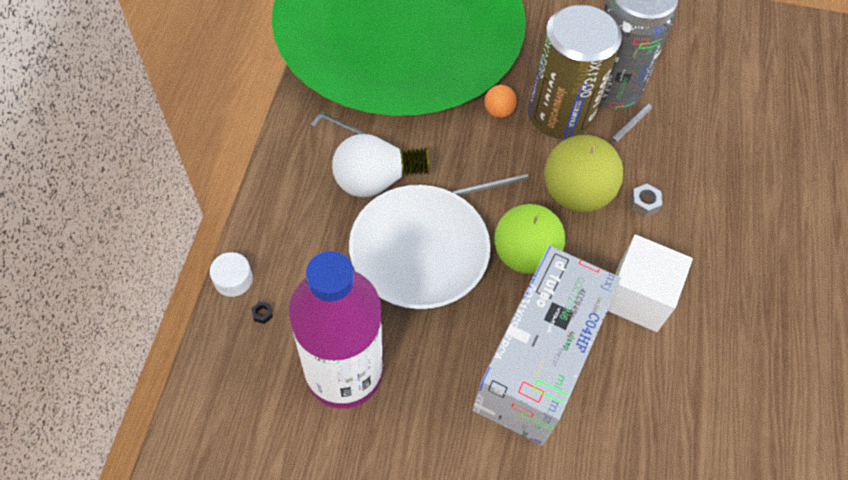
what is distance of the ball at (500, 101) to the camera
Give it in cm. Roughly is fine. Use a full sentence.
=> From the viewpoint of this photo, the ball at (500, 101) is 78 centimeters away.
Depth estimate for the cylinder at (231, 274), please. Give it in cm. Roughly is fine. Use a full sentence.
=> From the lens, the cylinder at (231, 274) is about 69 centimeters away.
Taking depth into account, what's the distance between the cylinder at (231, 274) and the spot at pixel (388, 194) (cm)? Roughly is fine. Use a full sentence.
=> The segment joining the cylinder at (231, 274) and the spot at pixel (388, 194) has a length of 15 centimeters.
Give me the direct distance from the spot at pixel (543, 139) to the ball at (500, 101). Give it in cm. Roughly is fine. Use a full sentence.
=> The spot at pixel (543, 139) and the ball at (500, 101) are 6 centimeters apart.
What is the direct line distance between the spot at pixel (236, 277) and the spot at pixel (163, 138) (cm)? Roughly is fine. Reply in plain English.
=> Straight-line distance, the spot at pixel (236, 277) to the spot at pixel (163, 138): 79 centimeters.
